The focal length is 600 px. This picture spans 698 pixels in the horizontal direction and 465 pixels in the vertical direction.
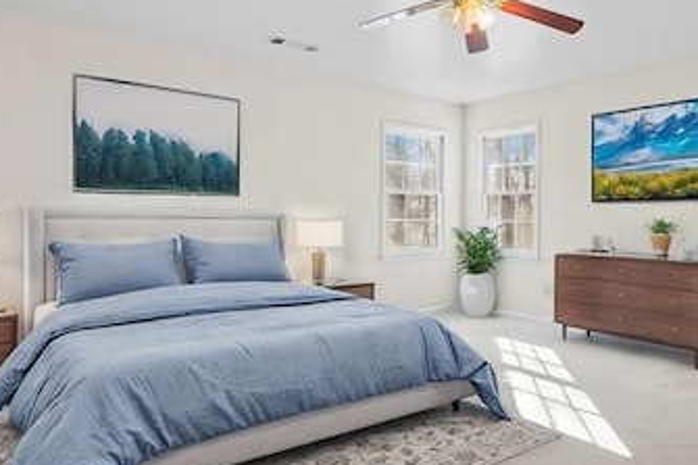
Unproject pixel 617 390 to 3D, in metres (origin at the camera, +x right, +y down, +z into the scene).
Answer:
(1.71, 1.01, 3.59)

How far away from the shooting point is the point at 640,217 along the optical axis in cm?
500

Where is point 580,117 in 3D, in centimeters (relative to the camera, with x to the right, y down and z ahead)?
(226, -112, 554)

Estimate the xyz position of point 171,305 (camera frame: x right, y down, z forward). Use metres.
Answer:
(-0.92, 0.40, 3.56)

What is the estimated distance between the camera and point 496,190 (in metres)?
6.56

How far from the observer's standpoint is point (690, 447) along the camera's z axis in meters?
2.64

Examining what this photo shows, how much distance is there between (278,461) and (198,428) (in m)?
0.47

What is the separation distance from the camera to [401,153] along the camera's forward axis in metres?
6.49

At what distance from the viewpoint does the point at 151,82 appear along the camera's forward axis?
4.98 metres

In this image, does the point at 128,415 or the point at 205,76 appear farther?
the point at 205,76

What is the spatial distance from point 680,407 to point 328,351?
207cm

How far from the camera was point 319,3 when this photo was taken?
3844mm

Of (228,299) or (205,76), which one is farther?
(205,76)

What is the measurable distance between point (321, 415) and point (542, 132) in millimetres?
4198

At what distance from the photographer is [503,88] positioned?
5929mm

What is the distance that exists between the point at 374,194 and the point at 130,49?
248 centimetres

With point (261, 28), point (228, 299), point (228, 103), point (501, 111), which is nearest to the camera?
point (228, 299)

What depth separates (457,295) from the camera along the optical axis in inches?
268

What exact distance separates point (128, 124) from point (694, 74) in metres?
4.49

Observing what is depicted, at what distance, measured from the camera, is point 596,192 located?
211 inches

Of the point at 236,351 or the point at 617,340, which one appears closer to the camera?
the point at 236,351

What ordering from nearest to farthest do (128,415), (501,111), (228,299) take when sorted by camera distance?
1. (128,415)
2. (228,299)
3. (501,111)

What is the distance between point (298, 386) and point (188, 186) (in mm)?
2802
